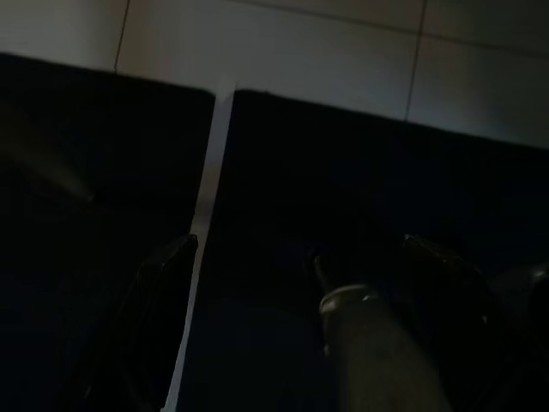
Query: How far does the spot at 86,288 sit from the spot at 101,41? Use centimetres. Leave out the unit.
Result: 42.2
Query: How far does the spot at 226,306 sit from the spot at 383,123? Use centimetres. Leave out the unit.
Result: 41.5
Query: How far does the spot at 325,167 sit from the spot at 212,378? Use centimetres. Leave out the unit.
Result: 40.0
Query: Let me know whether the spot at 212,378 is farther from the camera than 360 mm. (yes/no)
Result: Yes
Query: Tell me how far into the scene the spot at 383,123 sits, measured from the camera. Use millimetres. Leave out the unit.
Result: 604
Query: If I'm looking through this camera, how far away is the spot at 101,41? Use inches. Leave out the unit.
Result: 23.2
